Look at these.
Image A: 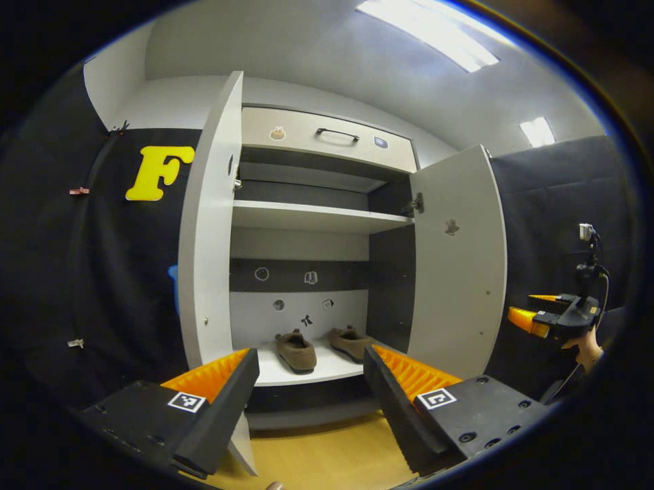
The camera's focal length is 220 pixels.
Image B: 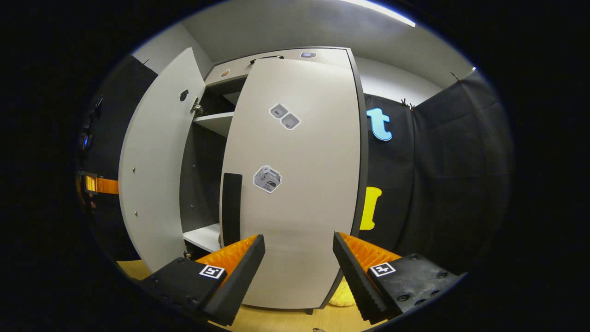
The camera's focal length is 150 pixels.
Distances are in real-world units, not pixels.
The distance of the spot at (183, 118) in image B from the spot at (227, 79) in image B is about 21.1 cm.
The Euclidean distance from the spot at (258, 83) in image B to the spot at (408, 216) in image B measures 116.8 cm.
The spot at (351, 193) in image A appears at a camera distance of 82.7 cm.
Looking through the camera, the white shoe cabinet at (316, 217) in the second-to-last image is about 55.5 cm away.
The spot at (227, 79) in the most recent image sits 37.5 cm from the camera.
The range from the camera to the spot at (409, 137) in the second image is 81.6 cm.
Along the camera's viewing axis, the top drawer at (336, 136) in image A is 52.0 cm out.
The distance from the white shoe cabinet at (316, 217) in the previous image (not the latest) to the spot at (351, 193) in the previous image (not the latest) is 33.3 cm.
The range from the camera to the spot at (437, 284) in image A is 47.3 cm.
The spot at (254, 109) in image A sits 45.4 cm from the camera.
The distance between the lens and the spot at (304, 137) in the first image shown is 48.7 cm.
